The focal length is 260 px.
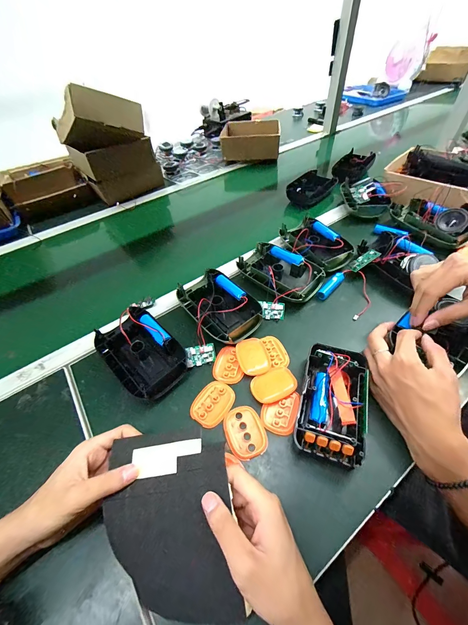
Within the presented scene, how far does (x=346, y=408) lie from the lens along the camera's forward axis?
315mm

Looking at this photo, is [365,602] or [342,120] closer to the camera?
[365,602]

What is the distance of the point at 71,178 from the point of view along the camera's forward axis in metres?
0.795

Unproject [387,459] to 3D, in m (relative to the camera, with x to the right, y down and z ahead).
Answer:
(0.178, 0.169, 0.300)

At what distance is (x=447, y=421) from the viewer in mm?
277

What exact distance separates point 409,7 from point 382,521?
7.462 feet

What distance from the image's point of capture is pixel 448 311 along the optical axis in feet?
1.096

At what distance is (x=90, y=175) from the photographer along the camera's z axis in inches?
28.15

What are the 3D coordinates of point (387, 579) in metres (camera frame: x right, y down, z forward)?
(0.435, 0.755, 0.735)

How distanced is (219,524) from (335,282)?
410 mm

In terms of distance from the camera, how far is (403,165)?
2.311ft

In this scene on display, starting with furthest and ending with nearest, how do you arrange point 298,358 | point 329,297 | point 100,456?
1. point 329,297
2. point 298,358
3. point 100,456

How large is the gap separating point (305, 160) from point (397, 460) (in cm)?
113.9

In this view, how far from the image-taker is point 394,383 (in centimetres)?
31.0

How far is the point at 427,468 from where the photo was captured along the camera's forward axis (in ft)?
0.929

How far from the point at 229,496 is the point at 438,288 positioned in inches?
13.44

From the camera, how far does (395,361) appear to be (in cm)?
31.1

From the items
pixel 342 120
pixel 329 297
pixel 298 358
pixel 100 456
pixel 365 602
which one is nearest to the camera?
pixel 100 456

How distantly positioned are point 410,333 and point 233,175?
0.844 m

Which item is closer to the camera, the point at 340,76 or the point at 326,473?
the point at 326,473

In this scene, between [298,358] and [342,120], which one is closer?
[298,358]

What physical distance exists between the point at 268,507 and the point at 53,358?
0.385 meters

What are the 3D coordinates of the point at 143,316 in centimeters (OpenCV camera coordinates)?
(-14.7, 0.6, 42.0)
